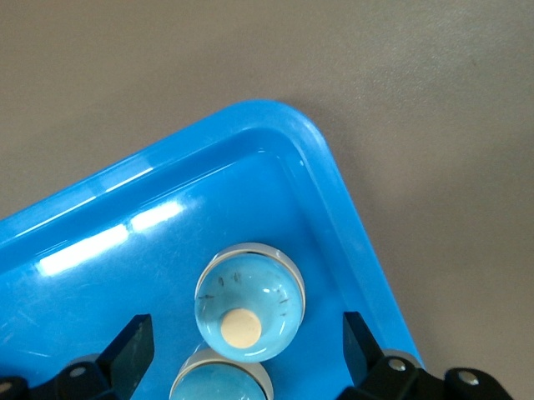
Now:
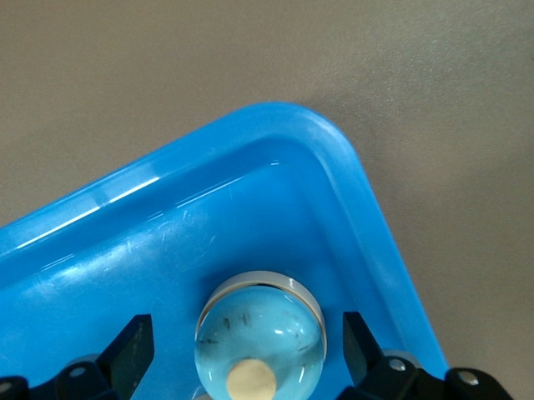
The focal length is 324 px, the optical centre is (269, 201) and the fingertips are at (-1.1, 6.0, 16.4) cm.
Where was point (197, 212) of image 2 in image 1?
[191, 195]
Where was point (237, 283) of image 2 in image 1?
[230, 252]
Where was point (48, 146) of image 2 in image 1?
[67, 137]
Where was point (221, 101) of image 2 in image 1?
[216, 98]
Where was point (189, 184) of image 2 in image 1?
[184, 171]
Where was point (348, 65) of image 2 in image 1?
[323, 68]
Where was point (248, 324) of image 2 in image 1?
[239, 282]
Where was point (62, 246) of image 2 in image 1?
[59, 232]
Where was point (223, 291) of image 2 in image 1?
[218, 259]
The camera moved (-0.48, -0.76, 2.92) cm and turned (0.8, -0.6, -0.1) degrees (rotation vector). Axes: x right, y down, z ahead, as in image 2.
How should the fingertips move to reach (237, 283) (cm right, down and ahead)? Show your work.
Same point in image 1: (230, 252)
Lens distortion: small
With the camera's turn undone = (230, 252) rotated by (-0.8, 0.6, 0.1) degrees = (233, 257)
Shift in y = 257 − 283 = -26 px
Pixels from centre = 257 − 201 = 56 px
Depth = (focal length × move down − pixels from centre × move ahead) ÷ shift = (324 × (-0.76) − 56 × 2.92) ÷ (-26) = (-246.24 − 163.52) ÷ (-26) = -409.76 ÷ (-26) = 15.8 cm
Right of the camera = (x − centre x) × depth ÷ focal length = (237 − 269) × 15.8 ÷ 324 = -1.6 cm
Down from the camera = (y − centre y) × depth ÷ focal length = (283 − 201) × 15.8 ÷ 324 = 4.0 cm
Offset = (right, down, depth) − fingertips = (-1.6, 4.0, 15.8) − (-1.1, 6.0, 16.4) = (-0.5, -2.0, -0.6) cm
Would the fingertips close on that exact spot? no
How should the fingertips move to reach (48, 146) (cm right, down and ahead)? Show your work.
Same point in image 1: (67, 137)
Lens distortion: small
With the camera's turn undone = (67, 137) rotated by (-0.8, 0.6, 0.1) degrees = (72, 142)
Shift in x = 72 − 48 = 24 px
Pixels from centre = 72 − 269 = -197 px
Depth = (focal length × move right − pixels from centre × move ahead) ÷ shift = (324 × (-0.48) − (-197) × 2.92) ÷ 24 = (-155.52 − (-575.24)) ÷ 24 = 419.72 ÷ 24 = 17.5 cm
Right of the camera ≈ -12.1 cm
Down from the camera ≈ -3.0 cm
Offset = (right, down, depth) − fingertips = (-12.1, -3.0, 17.5) − (-1.1, 6.0, 16.4) = (-11.0, -9.0, 1.1) cm
Would the fingertips close on that exact spot? no
